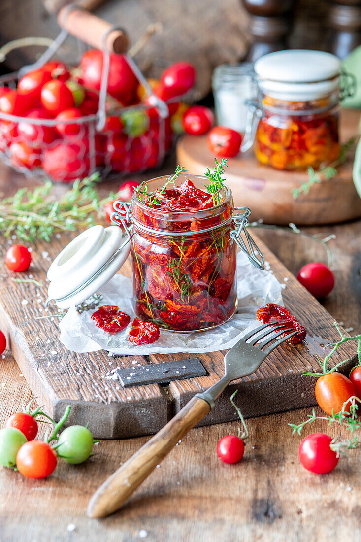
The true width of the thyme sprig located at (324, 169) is 2.3 cm.
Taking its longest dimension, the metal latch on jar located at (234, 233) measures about 11.4 cm.
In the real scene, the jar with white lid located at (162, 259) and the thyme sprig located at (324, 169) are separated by 27.9 cm, point to point.
